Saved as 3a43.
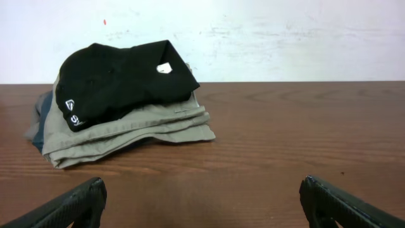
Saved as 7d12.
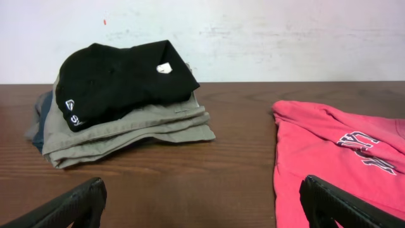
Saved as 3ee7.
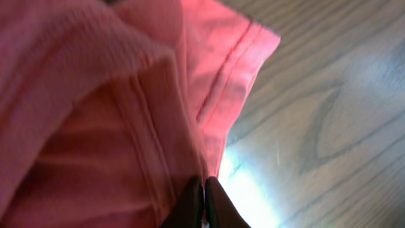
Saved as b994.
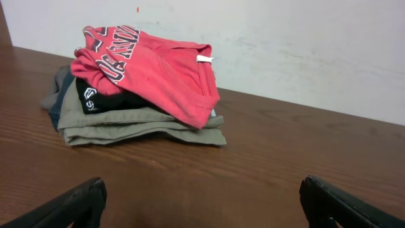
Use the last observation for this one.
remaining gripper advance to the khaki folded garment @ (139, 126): 8.1 in
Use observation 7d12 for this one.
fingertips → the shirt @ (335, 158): 13.5 in
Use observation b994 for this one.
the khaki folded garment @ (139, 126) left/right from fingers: left by 3.9 in
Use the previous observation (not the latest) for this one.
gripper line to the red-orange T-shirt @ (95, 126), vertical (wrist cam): up by 1.0 in
